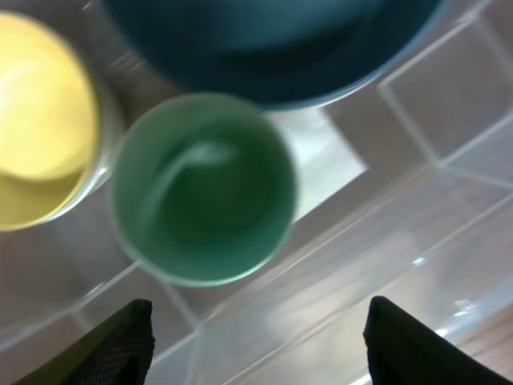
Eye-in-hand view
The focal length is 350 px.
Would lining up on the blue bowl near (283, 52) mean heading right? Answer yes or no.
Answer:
Yes
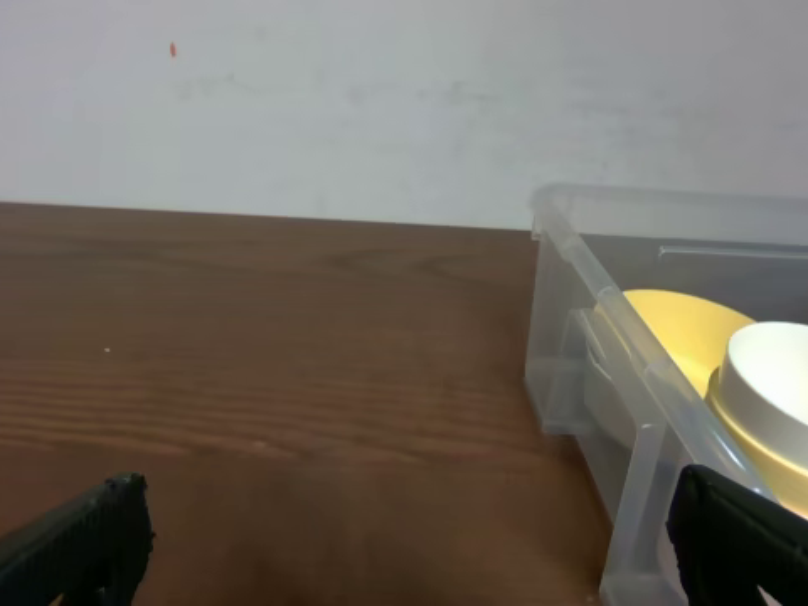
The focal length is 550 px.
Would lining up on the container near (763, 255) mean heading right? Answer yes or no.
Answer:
Yes
